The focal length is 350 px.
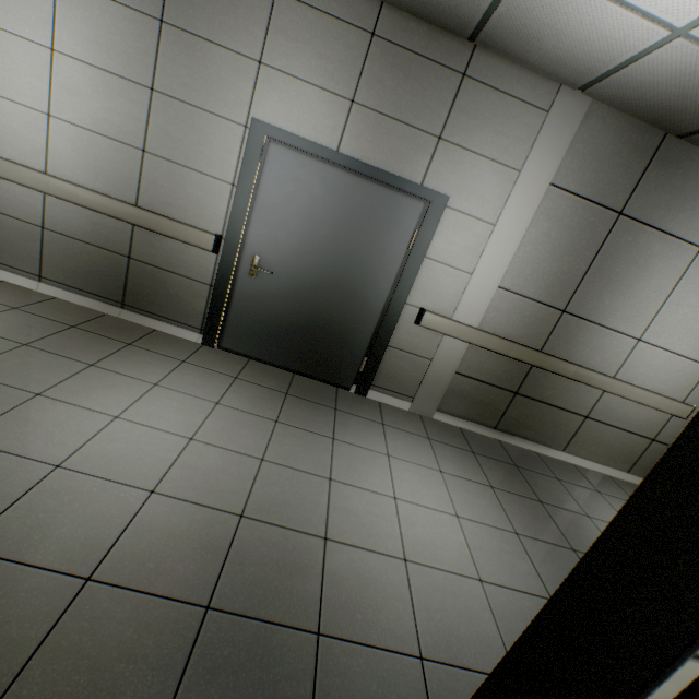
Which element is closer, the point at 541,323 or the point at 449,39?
the point at 449,39

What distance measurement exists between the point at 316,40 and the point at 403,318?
247 cm

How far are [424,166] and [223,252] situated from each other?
80.4 inches

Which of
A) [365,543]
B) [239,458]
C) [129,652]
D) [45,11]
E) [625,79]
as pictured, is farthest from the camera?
[45,11]

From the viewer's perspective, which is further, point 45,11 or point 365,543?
point 45,11

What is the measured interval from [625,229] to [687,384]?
199 cm

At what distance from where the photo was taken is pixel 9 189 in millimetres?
3227

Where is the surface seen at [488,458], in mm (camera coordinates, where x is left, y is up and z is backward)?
(-1440, -1124, -3615)

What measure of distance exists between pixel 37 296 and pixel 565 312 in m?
5.30

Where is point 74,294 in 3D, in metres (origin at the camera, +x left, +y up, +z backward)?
(2.78, 0.56, -3.54)

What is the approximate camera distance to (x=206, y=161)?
3145mm

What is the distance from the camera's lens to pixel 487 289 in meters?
3.51

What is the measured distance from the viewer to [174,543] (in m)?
1.71

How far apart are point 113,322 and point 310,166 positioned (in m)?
2.45

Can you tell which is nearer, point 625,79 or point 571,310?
point 625,79

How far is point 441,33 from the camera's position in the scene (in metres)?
2.83

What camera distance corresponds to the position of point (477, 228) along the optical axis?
131 inches

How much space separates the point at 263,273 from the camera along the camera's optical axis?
136 inches

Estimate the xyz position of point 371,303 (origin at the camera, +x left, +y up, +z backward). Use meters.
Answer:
(-0.23, 0.47, -3.56)

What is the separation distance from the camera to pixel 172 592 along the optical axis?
1.51 m

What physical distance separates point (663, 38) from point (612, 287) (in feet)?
6.67

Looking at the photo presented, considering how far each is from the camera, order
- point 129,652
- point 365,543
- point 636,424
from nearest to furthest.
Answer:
1. point 129,652
2. point 365,543
3. point 636,424

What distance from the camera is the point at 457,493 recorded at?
2.88 meters
